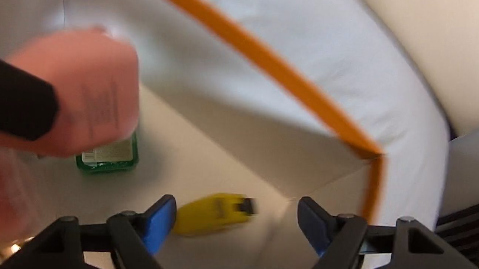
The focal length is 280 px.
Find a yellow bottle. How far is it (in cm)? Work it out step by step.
Position in the image: (210, 213)
Edges: (206, 196), (216, 230)
Size in pixels = √((216 - 206)² + (230 - 196)²) = 35 px
Actual size ≈ 2.3 cm
Depth = focal length × actual size / size in pixels = 280 × 2.3 / 35 = 18.4 cm
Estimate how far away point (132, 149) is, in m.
0.18
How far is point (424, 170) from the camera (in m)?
0.40
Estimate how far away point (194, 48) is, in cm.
17.7
